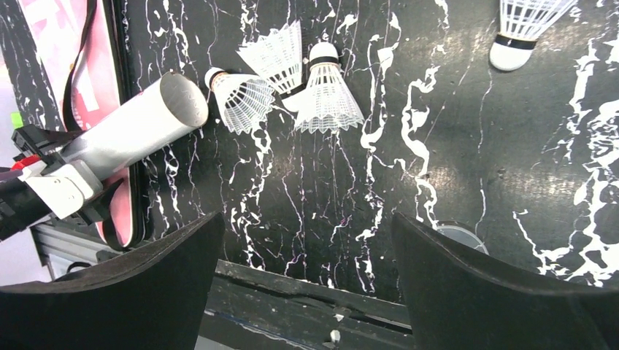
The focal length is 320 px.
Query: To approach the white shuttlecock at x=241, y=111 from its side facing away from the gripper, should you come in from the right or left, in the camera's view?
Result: left
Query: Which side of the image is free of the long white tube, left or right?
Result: right
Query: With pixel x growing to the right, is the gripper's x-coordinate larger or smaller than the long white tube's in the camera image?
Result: larger
